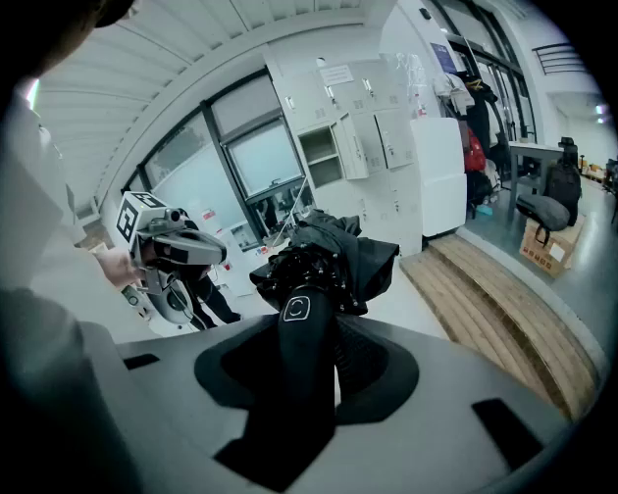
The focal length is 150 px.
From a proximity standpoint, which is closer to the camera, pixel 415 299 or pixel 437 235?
pixel 415 299

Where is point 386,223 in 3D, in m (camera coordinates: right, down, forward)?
(0.662, -0.195, 1.167)

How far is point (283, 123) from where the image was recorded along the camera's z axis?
140.4cm

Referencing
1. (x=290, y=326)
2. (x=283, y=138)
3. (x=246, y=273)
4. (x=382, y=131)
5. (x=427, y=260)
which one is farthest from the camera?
(x=246, y=273)

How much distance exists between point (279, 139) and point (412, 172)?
149.2cm

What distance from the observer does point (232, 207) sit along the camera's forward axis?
6.457 feet

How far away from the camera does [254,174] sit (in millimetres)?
1772

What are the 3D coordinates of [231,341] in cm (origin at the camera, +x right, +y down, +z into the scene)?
(-3.9, 4.8, 6.2)

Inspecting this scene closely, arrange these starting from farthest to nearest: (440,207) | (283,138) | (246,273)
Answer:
(246,273) > (283,138) > (440,207)

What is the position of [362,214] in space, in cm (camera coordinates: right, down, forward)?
(43.4, -26.7, 114.9)

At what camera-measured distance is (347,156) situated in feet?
2.916

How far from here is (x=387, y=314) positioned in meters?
1.047

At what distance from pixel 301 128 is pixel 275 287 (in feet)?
3.804

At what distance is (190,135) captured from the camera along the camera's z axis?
1.484 meters

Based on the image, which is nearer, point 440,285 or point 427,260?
point 440,285

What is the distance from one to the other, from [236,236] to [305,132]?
6.214 ft

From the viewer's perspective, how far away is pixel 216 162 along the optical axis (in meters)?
1.671

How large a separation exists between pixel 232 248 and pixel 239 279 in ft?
1.315

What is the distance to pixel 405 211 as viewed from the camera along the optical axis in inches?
43.29

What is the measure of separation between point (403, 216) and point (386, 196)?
239mm

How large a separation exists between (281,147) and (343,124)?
3.606 feet

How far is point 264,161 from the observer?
1.682 m

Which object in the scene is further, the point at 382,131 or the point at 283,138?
the point at 283,138
